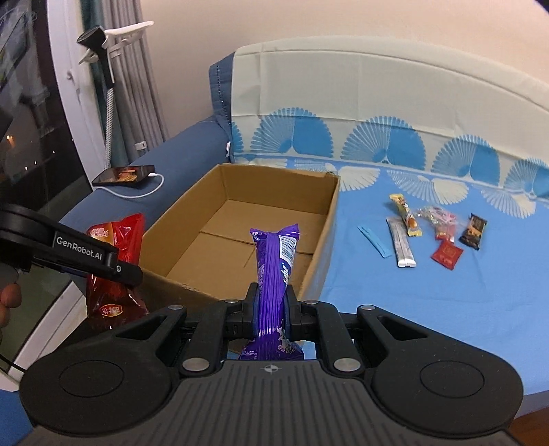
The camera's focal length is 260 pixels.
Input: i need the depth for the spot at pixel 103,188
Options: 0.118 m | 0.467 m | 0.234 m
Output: 0.467 m
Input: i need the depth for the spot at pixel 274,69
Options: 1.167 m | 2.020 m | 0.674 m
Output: 0.674 m
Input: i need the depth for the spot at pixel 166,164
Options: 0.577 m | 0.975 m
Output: 0.577 m
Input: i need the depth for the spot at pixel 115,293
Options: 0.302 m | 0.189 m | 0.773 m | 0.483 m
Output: 0.189 m
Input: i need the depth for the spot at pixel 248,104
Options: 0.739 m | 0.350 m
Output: 0.739 m
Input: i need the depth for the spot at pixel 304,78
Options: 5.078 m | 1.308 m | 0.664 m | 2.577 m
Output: 0.664 m
